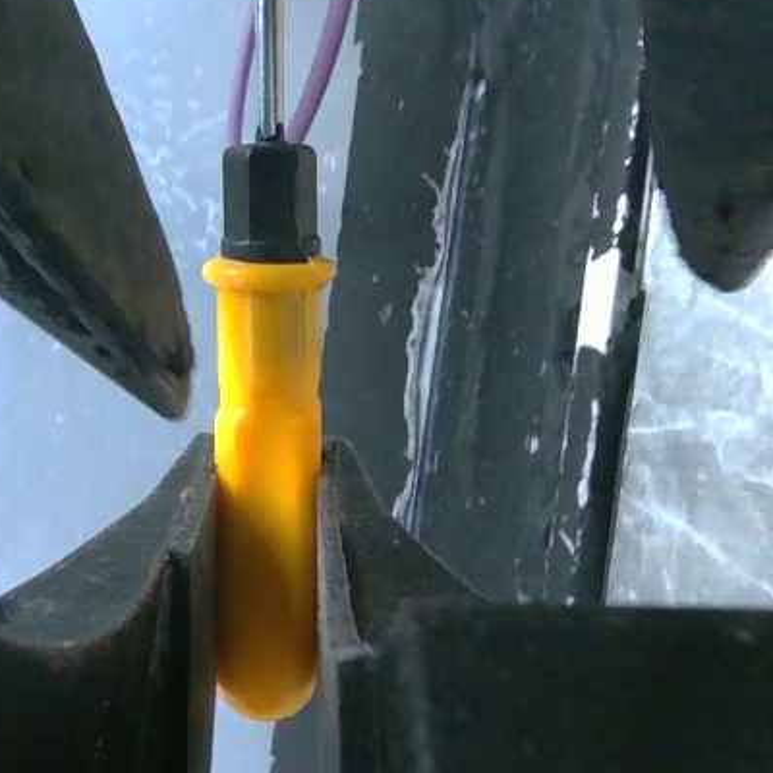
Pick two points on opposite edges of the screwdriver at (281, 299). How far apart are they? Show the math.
Physical span ≈ 1.5 cm
Edge pixels: (219, 299), (321, 299)
Span in the image = 321 − 219 = 102 px
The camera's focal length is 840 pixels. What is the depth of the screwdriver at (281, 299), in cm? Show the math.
Distance = focal length × physical span ÷ span in the image = 840 × 1.5 ÷ 102 = 12.4 cm
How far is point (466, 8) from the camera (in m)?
0.298
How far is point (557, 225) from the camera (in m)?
0.264
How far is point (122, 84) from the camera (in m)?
0.491
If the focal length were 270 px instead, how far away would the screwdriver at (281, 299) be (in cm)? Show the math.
Distance = focal length × physical span ÷ span in the image = 270 × 1.5 ÷ 102 = 4.0 cm
